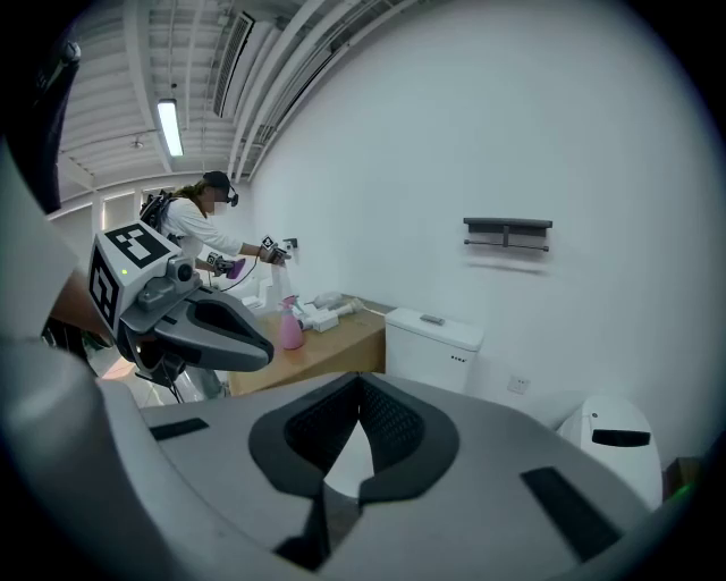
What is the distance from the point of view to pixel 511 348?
54.6cm

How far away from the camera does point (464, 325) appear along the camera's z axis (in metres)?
0.54

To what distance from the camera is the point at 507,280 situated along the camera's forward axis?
20.84 inches

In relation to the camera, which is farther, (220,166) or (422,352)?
(220,166)

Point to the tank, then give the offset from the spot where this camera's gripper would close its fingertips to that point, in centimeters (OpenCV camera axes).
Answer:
(433, 347), offset (25.4, 14.6, 42.6)

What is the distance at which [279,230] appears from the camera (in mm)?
2021

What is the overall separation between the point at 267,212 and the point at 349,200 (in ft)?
6.42

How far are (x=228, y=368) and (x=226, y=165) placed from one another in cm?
410.5

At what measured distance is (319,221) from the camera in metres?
1.33

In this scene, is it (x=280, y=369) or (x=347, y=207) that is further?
(x=347, y=207)

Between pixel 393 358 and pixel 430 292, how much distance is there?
1.154 ft

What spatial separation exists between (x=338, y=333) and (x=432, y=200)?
0.72 m

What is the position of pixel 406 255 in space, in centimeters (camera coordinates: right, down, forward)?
(23.3, -16.6, 83.5)

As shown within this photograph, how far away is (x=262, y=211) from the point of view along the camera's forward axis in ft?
8.10

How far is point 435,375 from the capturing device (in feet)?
1.79

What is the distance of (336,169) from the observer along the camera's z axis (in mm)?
1066

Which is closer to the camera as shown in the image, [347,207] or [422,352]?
[422,352]

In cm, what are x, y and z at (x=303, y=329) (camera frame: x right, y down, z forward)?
(-27.1, 19.5, 78.2)
